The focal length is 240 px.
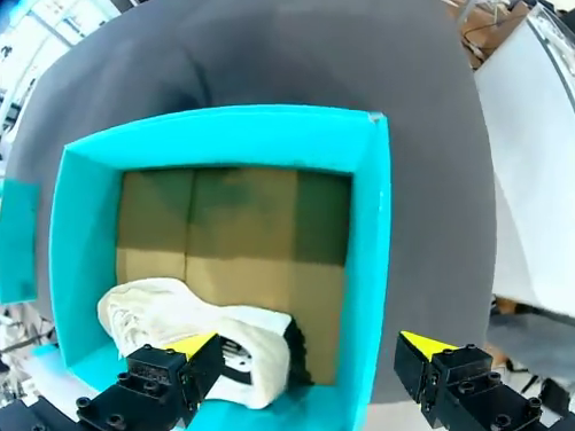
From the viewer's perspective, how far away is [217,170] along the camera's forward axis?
1.053 ft

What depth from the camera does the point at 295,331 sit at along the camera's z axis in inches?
10.97

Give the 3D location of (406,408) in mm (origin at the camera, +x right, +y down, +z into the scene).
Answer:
(176, 289, 246)

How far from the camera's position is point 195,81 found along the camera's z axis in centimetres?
35.2

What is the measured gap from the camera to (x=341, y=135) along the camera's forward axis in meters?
0.200

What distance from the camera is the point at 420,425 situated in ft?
0.771

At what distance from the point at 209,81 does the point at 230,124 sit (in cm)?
22.5

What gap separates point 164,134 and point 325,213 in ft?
0.677

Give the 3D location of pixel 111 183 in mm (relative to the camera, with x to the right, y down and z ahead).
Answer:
(-280, -59, 311)

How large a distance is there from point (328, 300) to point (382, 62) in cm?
38.0

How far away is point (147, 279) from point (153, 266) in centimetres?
2.3

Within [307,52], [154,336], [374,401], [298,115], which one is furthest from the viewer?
[307,52]

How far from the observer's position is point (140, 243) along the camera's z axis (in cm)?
32.0

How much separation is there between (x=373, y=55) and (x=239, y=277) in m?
0.405

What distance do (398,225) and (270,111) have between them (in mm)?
212

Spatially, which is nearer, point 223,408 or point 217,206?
point 223,408

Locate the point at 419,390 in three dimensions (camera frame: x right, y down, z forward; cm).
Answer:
(5.0, 6.7, 6.6)

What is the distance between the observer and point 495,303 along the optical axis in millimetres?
906

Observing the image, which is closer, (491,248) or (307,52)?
(491,248)

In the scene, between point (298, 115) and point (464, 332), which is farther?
point (464, 332)

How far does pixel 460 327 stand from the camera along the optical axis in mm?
257

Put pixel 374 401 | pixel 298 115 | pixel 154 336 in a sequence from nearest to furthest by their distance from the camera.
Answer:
pixel 298 115 → pixel 154 336 → pixel 374 401

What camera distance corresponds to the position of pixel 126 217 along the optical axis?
32.8 cm
